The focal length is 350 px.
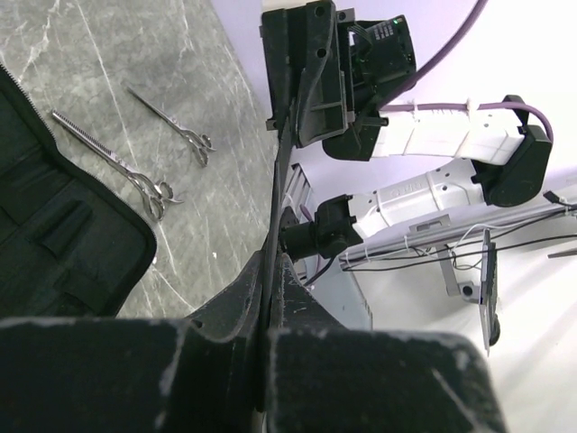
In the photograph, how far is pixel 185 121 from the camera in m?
0.491

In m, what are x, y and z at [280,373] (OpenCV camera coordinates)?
(-0.001, 0.014, 0.031)

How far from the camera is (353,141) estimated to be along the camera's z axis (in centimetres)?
40.2

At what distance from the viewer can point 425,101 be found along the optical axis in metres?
0.735

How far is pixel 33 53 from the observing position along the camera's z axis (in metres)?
0.306

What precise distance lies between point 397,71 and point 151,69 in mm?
307

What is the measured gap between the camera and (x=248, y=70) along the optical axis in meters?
0.775

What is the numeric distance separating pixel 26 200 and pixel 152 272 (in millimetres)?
135

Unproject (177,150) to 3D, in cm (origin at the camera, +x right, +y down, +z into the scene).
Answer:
(-14.2, -8.8, 45.4)

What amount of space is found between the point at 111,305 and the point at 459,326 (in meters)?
1.034

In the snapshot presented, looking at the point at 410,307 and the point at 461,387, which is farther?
the point at 410,307

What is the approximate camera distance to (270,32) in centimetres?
27.2

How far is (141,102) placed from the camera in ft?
1.374

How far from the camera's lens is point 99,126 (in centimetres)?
35.0

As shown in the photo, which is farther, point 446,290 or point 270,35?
point 446,290

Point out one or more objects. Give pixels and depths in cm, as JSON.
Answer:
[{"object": "black pouch", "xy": [54, 234], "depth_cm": 26.1}]

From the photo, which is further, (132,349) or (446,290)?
(446,290)

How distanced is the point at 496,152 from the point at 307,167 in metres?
0.508
